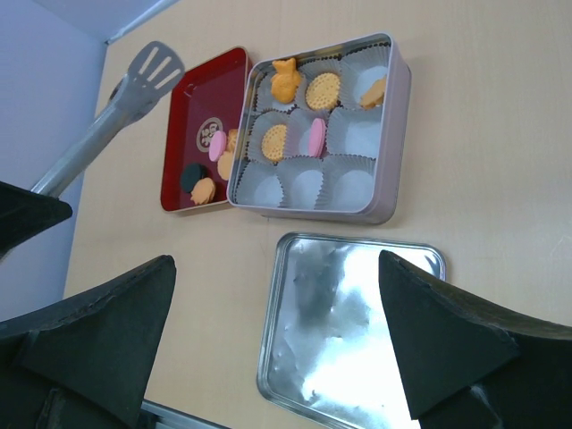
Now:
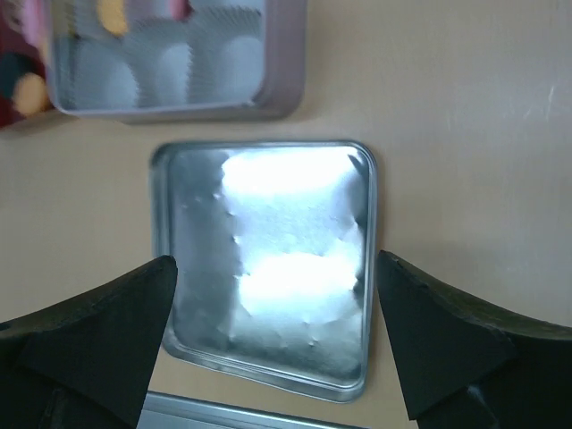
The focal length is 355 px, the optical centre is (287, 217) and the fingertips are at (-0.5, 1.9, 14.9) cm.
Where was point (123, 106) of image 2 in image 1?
[266, 205]
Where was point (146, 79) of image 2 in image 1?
[287, 190]
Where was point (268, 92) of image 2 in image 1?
[372, 207]
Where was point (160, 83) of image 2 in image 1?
[293, 194]
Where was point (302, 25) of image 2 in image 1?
[399, 168]
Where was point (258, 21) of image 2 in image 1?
[370, 163]
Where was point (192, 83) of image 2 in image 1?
[320, 196]
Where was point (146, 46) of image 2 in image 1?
[290, 169]
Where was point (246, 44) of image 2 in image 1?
[359, 175]
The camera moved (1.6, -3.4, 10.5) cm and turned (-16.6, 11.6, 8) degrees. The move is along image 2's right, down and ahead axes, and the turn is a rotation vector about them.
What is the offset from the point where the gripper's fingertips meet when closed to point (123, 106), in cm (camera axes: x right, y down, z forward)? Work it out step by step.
In image 1: (266, 205)
Lens distortion: small
Corrected for the turn = (266, 205) rotated by (16.6, -11.6, -8) degrees = (179, 104)
Shift in x = 179 − 123 = 56 px
Pixels from centre = 179 − 287 = -108 px
Depth = (focal length × move right − pixels from centre × move ahead) / shift = (355 × 1.6 − (-108) × 10.5) / 56 = (568 − (-1134)) / 56 = 1702 / 56 = 30.4 cm
Right of the camera ≈ -14.2 cm
Down from the camera ≈ -9.6 cm
From the fingertips = (right, down, depth) − fingertips = (-14.2, -9.6, 30.4) − (-0.5, 1.9, 14.9) = (-13.7, -11.5, 15.5) cm
Would the fingertips close on that exact spot? no
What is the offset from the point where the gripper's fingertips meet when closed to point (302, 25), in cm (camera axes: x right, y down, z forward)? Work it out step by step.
In image 1: (399, 168)
Lens distortion: small
Corrected for the turn = (399, 168) rotated by (16.6, -11.6, -8) degrees = (314, 49)
Shift in y = 49 − 25 = 24 px
Pixels from centre = 49 − 217 = -168 px
Depth = (focal length × move down − pixels from centre × move ahead) / shift = (355 × (-3.4) − (-168) × 10.5) / 24 = (-1207 − (-1764)) / 24 = 557 / 24 = 23.2 cm
Right of the camera = (x − centre x) × depth / focal length = (302 − 287) × 23.2 / 355 = 1.0 cm
Down from the camera = (y − centre y) × depth / focal length = (25 − 217) × 23.2 / 355 = -12.5 cm
From the fingertips = (right, down, depth) − fingertips = (1.0, -12.5, 23.2) − (-0.5, 1.9, 14.9) = (1.5, -14.4, 8.3) cm
Would the fingertips close on that exact spot? no
